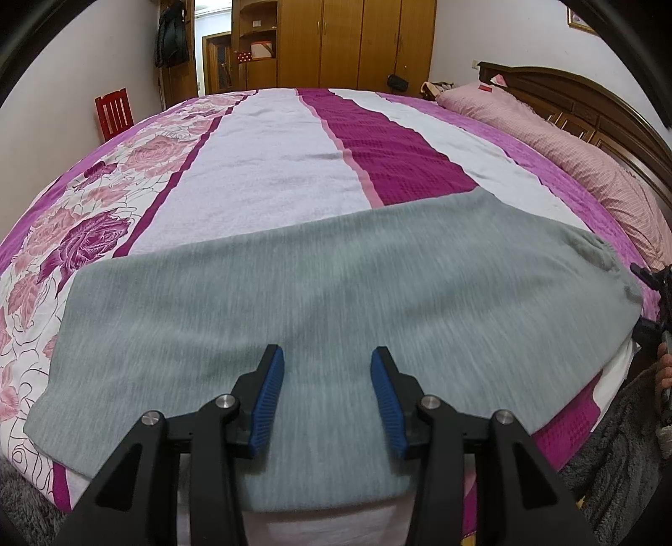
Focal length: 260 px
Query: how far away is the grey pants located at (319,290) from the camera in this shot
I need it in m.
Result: roughly 0.145 m
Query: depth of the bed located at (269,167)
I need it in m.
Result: roughly 0.264 m
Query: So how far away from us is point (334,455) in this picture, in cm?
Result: roughly 8.8 cm
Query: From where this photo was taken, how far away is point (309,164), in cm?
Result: roughly 27.5 cm
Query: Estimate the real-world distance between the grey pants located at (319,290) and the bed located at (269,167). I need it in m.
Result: roughly 0.191 m
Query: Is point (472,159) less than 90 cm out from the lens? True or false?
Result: true
